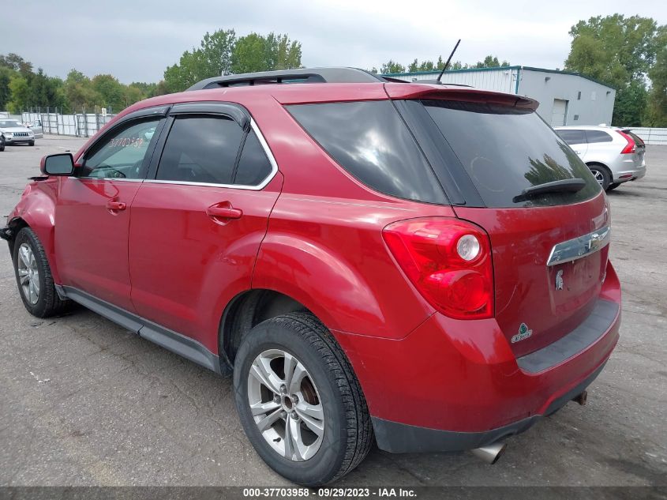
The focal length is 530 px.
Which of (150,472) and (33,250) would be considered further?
(33,250)

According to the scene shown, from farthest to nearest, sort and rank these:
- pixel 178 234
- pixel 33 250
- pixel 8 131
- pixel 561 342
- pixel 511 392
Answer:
1. pixel 8 131
2. pixel 33 250
3. pixel 178 234
4. pixel 561 342
5. pixel 511 392

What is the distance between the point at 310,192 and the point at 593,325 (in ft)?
4.89

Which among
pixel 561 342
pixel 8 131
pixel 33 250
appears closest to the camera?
pixel 561 342

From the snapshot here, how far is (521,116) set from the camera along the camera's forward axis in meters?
2.61

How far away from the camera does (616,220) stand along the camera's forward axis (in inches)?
372

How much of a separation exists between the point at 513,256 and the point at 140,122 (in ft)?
8.22

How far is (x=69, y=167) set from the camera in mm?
3662

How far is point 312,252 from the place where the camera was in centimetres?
217

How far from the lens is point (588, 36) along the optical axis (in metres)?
75.4

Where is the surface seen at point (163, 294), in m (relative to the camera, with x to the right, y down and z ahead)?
(-0.97, 0.25, 2.98)

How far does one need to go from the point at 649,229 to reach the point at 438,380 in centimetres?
840

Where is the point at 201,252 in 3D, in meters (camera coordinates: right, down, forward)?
(-0.67, 0.01, 2.67)

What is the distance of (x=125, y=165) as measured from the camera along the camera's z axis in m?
3.39

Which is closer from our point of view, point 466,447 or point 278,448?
point 466,447

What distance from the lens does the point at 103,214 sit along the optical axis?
134 inches

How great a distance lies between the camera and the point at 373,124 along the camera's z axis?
223 cm

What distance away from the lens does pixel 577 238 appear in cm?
232

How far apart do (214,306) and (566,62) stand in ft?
291

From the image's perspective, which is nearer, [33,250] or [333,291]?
[333,291]

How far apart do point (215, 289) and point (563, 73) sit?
34734mm

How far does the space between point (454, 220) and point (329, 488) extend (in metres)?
1.37

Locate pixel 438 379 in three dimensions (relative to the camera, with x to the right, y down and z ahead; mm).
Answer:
(381, 470, 1907)
